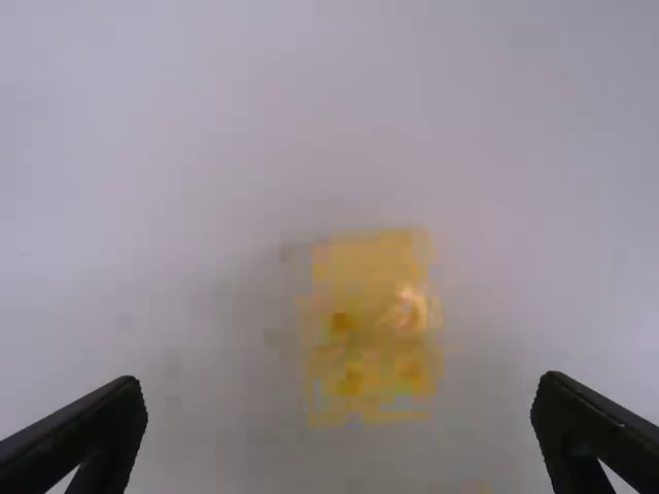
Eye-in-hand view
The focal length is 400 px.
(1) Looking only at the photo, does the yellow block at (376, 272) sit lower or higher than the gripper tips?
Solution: higher
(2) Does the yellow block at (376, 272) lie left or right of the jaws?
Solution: right
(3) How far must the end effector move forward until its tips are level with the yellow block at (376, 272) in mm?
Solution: 42
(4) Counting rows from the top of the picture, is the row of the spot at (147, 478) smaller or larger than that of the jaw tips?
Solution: larger
